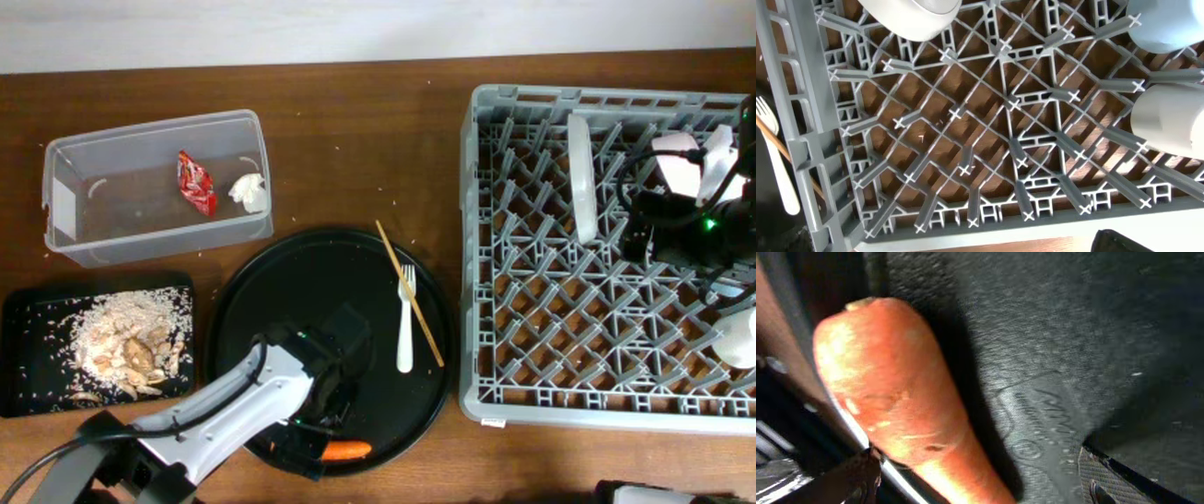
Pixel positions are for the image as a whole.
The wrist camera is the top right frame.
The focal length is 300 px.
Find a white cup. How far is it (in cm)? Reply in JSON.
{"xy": [1194, 120], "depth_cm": 24.0}
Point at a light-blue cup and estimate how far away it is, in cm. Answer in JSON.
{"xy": [1186, 6], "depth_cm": 23.0}
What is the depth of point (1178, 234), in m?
0.366
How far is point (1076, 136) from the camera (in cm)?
35.4
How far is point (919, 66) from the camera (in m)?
0.345
